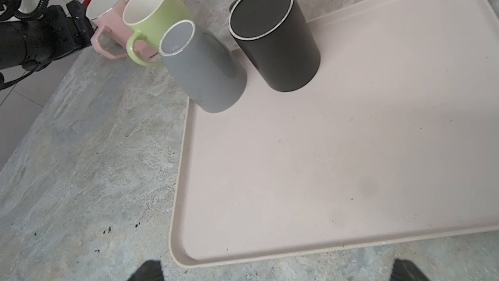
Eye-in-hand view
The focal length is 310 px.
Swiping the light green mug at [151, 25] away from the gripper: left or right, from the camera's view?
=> left
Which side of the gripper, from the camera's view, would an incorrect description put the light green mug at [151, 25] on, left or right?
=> right
